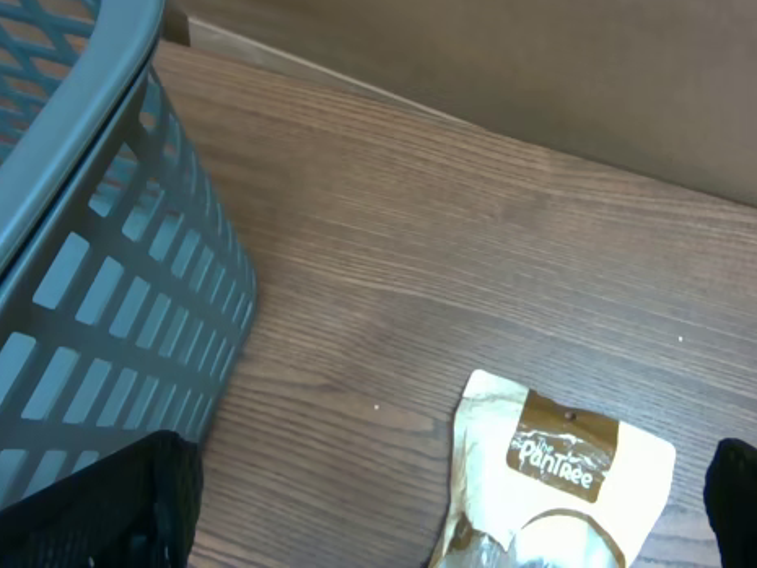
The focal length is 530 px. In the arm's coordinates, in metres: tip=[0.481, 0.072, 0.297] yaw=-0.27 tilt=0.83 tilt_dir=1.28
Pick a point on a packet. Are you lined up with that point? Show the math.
Packet: pixel (560, 472)
Spot straight below the gripper: (431, 480)
Offset right in the image ~ 0.089 m
Offset up in the image ~ 0.006 m
Image right, in the arm's axes = (cos(yaw), sin(yaw)) = (cos(-0.27), sin(-0.27)) = (0.964, -0.267)
Image up, in the arm's axes = (-sin(yaw), cos(yaw)) = (0.267, 0.964)
Move = offset right * image right + offset up * image up = 0.089 * (0.964, -0.267) + 0.006 * (0.267, 0.964) = (0.087, -0.018) m
New position = tip + move = (0.481, 0.072) + (0.087, -0.018) = (0.568, 0.054) m
Distance to move = sqrt(0.087**2 + (-0.018)**2) = 0.089 m
Lined up (within 0.02 m)? 0.089 >= 0.02, so no
